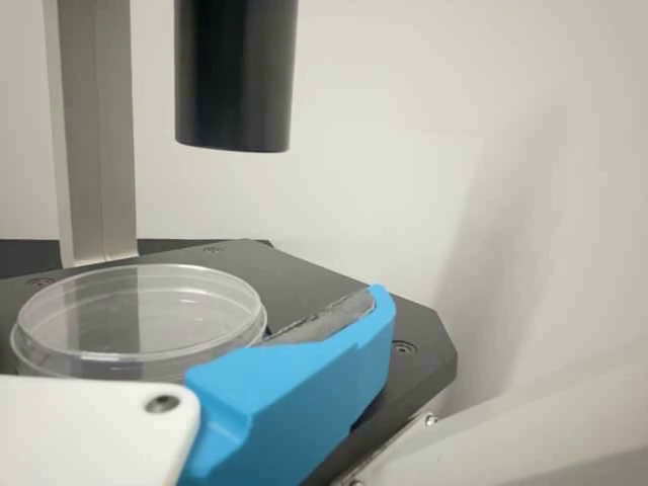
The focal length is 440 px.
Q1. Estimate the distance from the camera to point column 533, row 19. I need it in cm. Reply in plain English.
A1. Point column 533, row 19 sits about 35.9 cm away.

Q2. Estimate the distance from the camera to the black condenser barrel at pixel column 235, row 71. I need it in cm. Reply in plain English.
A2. The black condenser barrel at pixel column 235, row 71 sits about 16.4 cm away.

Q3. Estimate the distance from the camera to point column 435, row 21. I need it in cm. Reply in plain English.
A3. Point column 435, row 21 sits about 40.3 cm away.

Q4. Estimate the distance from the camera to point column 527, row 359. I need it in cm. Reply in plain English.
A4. Point column 527, row 359 sits about 41.0 cm away.

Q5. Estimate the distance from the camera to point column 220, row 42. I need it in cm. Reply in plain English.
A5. Point column 220, row 42 sits about 16.1 cm away.

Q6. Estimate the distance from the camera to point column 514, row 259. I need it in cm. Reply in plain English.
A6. Point column 514, row 259 sits about 40.1 cm away.

